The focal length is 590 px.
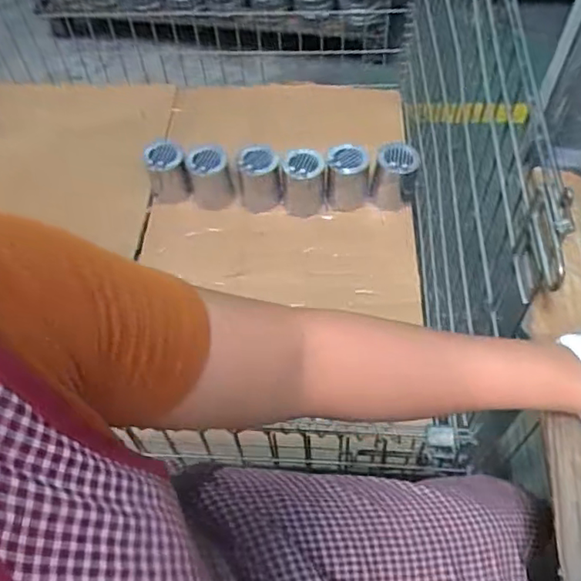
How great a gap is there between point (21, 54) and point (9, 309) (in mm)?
1516

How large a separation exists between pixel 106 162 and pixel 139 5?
79.7 cm

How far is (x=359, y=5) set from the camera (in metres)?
1.645

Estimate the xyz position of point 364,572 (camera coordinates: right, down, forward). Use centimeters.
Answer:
(6.5, 25.1, 52.7)

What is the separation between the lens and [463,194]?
2.866 feet

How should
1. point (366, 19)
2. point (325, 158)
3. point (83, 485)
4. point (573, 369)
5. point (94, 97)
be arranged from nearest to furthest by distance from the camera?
1. point (83, 485)
2. point (573, 369)
3. point (325, 158)
4. point (94, 97)
5. point (366, 19)

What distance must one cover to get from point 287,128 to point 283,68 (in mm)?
674

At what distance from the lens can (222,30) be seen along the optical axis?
191.0 cm

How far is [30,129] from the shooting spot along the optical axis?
4.422 ft

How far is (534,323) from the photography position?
0.509 m

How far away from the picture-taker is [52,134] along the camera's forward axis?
4.369 ft

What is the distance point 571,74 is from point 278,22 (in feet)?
4.927

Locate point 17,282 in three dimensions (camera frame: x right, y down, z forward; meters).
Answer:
(-0.116, -0.003, 0.253)

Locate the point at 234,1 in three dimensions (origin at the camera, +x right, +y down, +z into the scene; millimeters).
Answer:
(-172, -888, 1828)

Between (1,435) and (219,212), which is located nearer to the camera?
(1,435)

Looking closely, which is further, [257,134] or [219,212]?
[257,134]

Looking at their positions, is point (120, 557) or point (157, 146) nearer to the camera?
point (120, 557)

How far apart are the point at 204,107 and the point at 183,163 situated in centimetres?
31.4

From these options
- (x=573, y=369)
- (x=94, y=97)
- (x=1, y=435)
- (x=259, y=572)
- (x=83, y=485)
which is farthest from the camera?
(x=94, y=97)

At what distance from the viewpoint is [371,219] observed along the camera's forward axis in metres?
1.274

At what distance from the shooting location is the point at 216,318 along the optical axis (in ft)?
1.241

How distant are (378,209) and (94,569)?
1.094 metres

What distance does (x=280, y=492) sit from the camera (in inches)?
21.62
